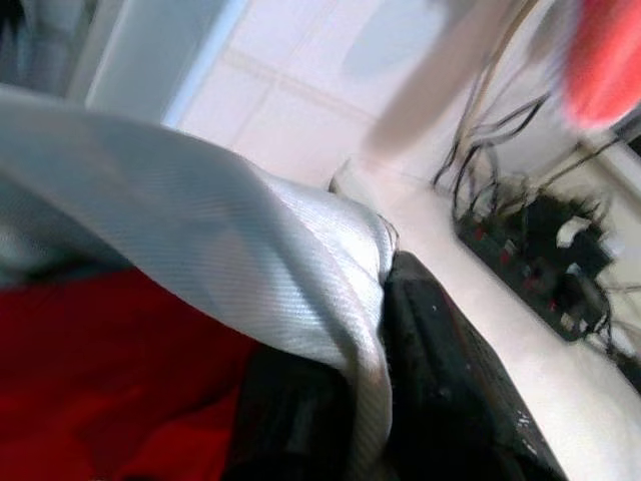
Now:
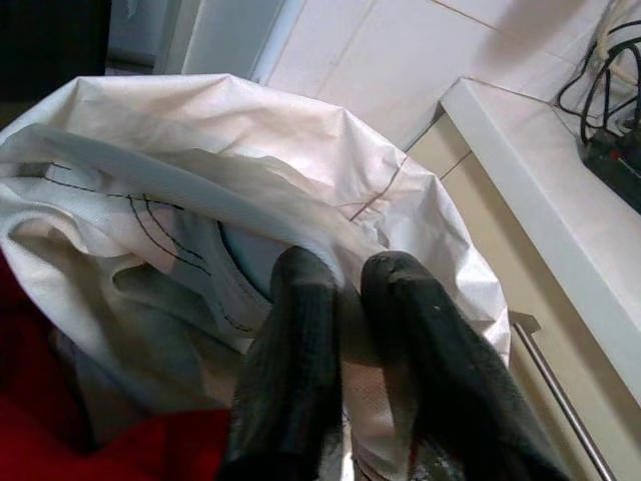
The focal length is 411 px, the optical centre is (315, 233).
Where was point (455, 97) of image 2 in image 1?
[346, 176]
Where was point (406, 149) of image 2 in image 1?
hidden
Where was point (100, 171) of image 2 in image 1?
out of view
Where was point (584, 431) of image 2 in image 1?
out of view
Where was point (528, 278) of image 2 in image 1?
hidden
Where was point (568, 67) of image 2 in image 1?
[440, 157]
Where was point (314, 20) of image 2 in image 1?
[212, 103]
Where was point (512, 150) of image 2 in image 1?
hidden
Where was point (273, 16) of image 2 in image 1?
[171, 95]
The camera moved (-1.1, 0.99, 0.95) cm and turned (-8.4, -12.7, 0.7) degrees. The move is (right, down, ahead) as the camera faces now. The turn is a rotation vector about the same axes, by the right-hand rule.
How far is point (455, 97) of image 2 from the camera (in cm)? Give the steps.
In image 1: (346, 176)
Lens distortion: small
Corrected for the turn = (346, 176) rotated by (8.4, 12.7, -0.7) degrees = (442, 108)
Disparity in x = 442 - 455 = -13 px
Pixels from centre = 442 - 315 = 127 px
Depth = (focal length * move right - pixels from centre * move ahead) / disparity = (411 * (-1.1) - 127 * 0.95) / (-13) = (-452.1 - 120.65) / (-13) = -572.75 / (-13) = 44.1 cm
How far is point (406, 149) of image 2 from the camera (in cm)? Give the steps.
In image 1: hidden, so can't triangulate
Depth by eye ~ 51.8 cm
